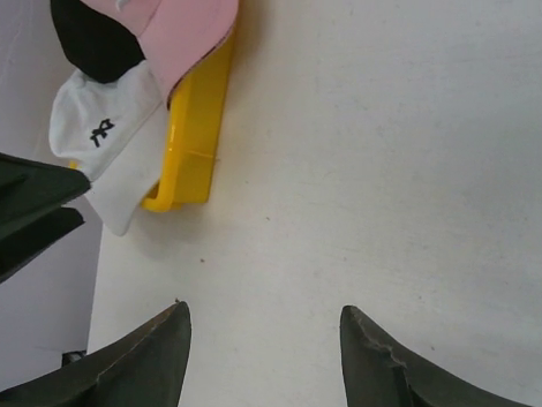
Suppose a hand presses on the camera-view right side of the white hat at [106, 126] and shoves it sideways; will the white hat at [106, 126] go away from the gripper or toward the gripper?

Away from the gripper.

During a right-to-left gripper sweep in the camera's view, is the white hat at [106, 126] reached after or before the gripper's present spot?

After.

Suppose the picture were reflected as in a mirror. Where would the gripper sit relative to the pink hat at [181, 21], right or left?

Left.

